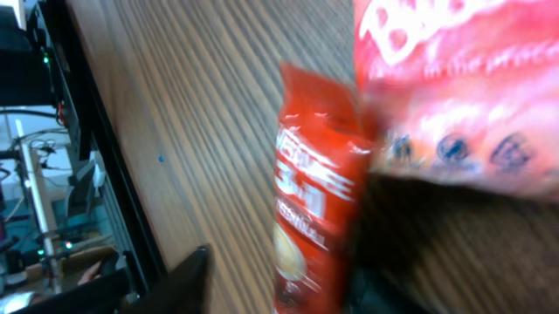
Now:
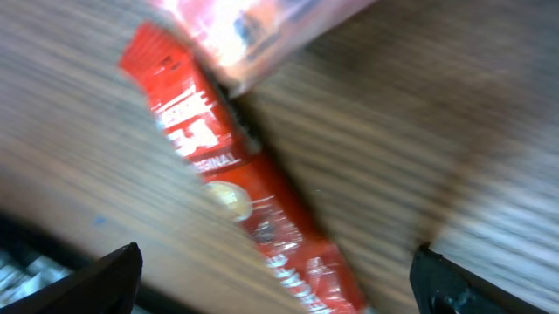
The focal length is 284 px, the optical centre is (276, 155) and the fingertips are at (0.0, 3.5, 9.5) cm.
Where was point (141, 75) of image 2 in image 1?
[296, 95]
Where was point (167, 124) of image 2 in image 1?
[283, 149]
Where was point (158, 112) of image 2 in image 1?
[284, 132]
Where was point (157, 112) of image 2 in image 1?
[284, 131]
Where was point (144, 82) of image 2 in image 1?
[294, 102]
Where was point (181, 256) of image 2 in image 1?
[196, 227]
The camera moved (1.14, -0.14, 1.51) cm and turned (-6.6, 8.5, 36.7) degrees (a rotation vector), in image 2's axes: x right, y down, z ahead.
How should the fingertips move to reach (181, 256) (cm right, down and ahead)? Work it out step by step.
Match in image 1: (196, 227)
Lens distortion: small
With the camera's turn undone = (196, 227) rotated by (6.6, -8.5, -36.7) degrees = (205, 244)
Disparity in x = 205 - 181 = 24 px
Pixels from centre = 205 - 276 = -71 px
Depth = (focal length * move right - pixels from centre * move ahead) / disparity = (284 * 1.14 - (-71) * 1.51) / 24 = (323.76 - (-107.21)) / 24 = 430.97 / 24 = 18.0 cm
Right of the camera = (x - centre x) * depth / focal length = (181 - 276) * 18.0 / 284 = -6.0 cm
Down from the camera = (y - centre y) * depth / focal length = (256 - 155) * 18.0 / 284 = 6.4 cm
From the fingertips = (right, down, depth) - fingertips = (-6.0, 6.4, 18.0) - (0.0, 3.5, 9.5) = (-6.0, 2.9, 8.5) cm
Would the fingertips close on that exact spot? no
